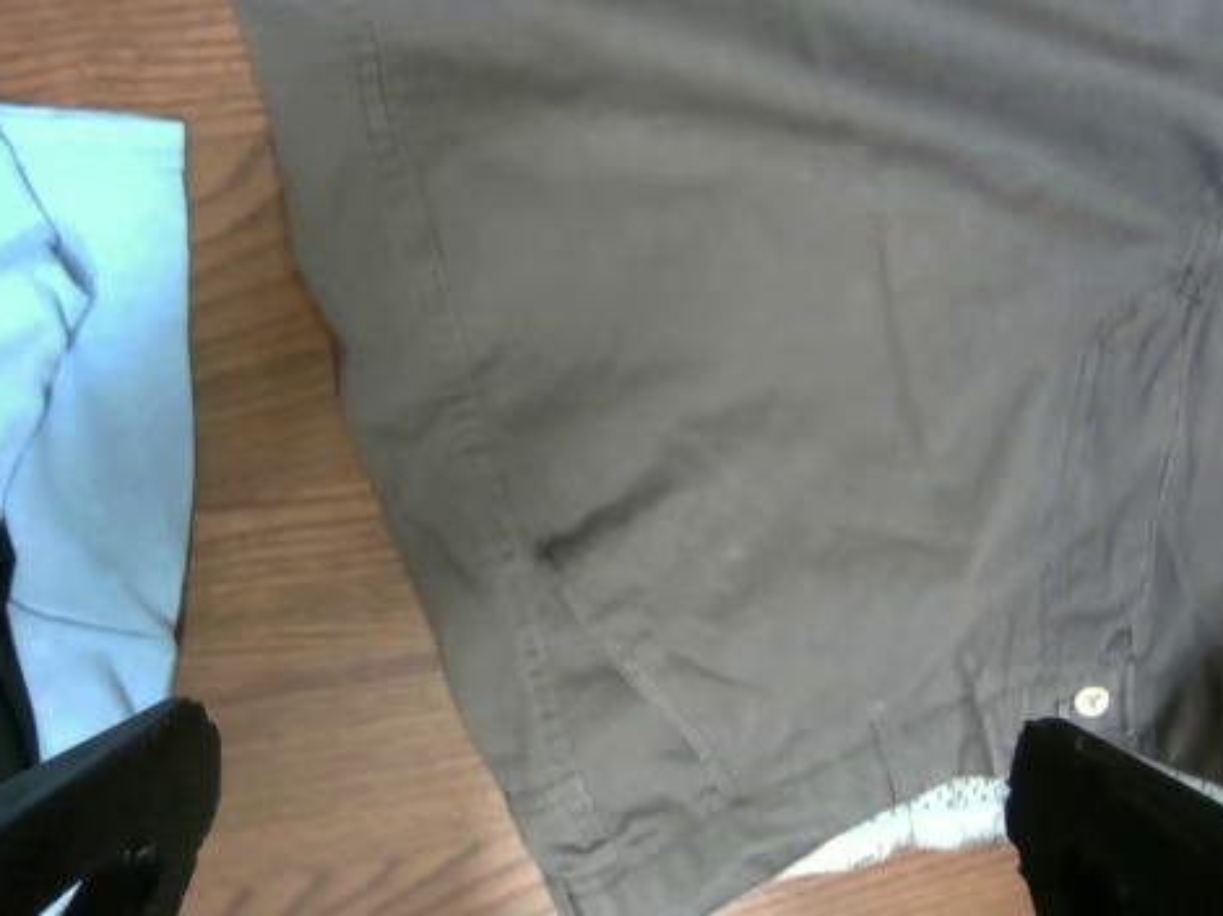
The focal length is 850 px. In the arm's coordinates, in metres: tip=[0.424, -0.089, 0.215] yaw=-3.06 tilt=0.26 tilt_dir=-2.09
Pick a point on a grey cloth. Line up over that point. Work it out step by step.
Grey cloth: pixel (886, 300)
Spot straight below the gripper: (526, 396)
Offset right in the picture ≈ 0.135 m
Offset up in the picture ≈ 0.034 m
Picture right, in the arm's axes = (cos(yaw), sin(yaw)) = (cos(-3.06), sin(-3.06)) = (-0.997, -0.082)
Picture up, in the arm's axes = (-sin(yaw), cos(yaw)) = (0.082, -0.997)
Move = offset right × picture right + offset up × picture up = 0.135 × (-0.997, -0.082) + 0.034 × (0.082, -0.997) = (-0.132, -0.045) m
Goal = tip + move = (0.424, -0.089) + (-0.132, -0.045) = (0.292, -0.134) m
Distance to move = √((-0.132)² + (-0.045)²) = 0.139 m
Lined up already (within 0.02 m)? 0.139 ≥ 0.02, so no
